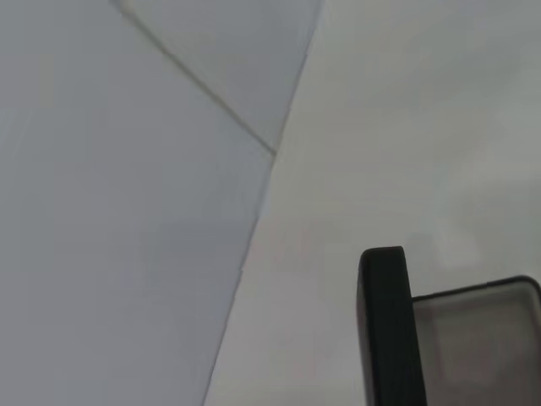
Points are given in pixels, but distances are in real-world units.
Query: Distance from point (273, 64) to point (139, 314)? Answer in a sentence.
Result: My estimate is 27.0 cm.
Query: Point (273, 64) nearer to the lens than point (139, 314)?
Result: nope
Query: Distance of point (272, 220) from the lens? Answer in a sentence.
Result: The depth is 45.4 cm.
Query: Estimate depth: point (471, 71). Answer in a sentence.
Result: It's 41.1 cm away.
Query: How much farther off is point (208, 145) than point (459, 197)? Tell me briefly.
Result: By about 5.8 cm.
